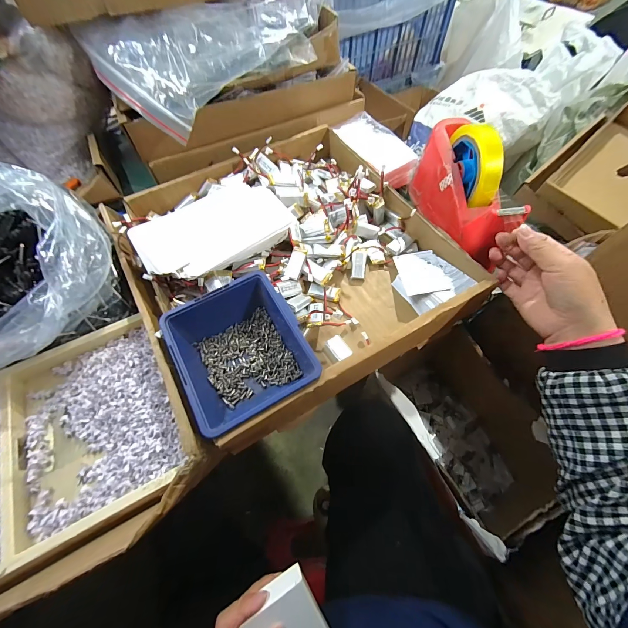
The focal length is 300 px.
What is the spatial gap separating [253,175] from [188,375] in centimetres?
31.6

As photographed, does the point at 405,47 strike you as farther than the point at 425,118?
Yes

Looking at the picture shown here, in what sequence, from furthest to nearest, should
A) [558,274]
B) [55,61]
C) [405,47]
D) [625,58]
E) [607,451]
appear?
[405,47] > [625,58] > [55,61] > [558,274] > [607,451]

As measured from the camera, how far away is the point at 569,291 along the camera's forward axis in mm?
271

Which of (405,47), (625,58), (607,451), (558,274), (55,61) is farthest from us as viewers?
(405,47)

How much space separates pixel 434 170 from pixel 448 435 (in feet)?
2.54

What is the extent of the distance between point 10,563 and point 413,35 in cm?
180.6

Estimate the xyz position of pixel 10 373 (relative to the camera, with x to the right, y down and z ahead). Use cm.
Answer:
(-32.8, 6.5, 31.9)

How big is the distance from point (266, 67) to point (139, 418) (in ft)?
1.57

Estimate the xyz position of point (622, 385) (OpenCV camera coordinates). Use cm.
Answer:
(25.2, 5.8, 24.1)

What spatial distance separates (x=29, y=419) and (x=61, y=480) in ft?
0.25

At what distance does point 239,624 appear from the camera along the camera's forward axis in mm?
265

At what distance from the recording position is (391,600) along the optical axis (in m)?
0.36

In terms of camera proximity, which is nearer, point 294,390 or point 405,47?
point 294,390

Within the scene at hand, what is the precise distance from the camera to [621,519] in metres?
0.23

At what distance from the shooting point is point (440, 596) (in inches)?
14.41

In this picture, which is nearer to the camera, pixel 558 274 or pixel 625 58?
pixel 558 274

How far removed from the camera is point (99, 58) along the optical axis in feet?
1.20

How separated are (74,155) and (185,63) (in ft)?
0.91

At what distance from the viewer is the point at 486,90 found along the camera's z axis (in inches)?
37.53

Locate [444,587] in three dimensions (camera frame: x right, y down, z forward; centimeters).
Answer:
(16.5, 34.5, 37.4)

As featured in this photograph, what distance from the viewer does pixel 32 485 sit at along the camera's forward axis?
0.920ft

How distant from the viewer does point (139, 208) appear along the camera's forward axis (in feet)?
1.40
